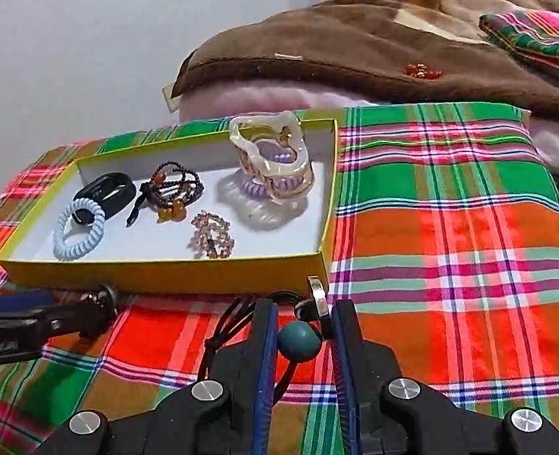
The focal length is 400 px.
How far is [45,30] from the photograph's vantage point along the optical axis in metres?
0.840

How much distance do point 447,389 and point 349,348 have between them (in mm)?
100

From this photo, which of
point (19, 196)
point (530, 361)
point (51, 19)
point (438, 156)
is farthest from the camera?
point (51, 19)

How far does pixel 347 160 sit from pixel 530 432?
0.282m

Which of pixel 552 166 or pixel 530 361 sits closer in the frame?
pixel 530 361

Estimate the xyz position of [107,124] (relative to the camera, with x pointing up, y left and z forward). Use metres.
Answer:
(0.305, 0.522, 1.101)

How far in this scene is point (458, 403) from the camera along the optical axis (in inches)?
6.16

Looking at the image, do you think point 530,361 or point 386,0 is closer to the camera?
point 530,361

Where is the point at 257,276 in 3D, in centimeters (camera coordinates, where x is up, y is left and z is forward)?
(-2.7, 1.2, 22.3)

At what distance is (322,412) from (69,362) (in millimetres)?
167

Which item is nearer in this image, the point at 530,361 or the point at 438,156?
the point at 530,361

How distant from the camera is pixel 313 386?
18.5 cm

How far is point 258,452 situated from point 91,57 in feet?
3.903

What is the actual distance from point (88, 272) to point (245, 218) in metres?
0.120

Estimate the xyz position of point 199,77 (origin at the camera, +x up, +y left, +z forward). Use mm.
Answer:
(227, 124, 574)

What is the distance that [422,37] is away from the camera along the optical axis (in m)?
0.569

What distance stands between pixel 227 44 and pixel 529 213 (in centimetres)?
51.3

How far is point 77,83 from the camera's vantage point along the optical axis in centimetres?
97.7

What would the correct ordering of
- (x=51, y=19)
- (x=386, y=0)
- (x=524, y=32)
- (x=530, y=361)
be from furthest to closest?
(x=51, y=19)
(x=386, y=0)
(x=524, y=32)
(x=530, y=361)

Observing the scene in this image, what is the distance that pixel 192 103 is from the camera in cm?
59.1

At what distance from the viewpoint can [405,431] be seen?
0.234 ft

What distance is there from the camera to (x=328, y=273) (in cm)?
22.4

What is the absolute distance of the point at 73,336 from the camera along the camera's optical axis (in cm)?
24.5
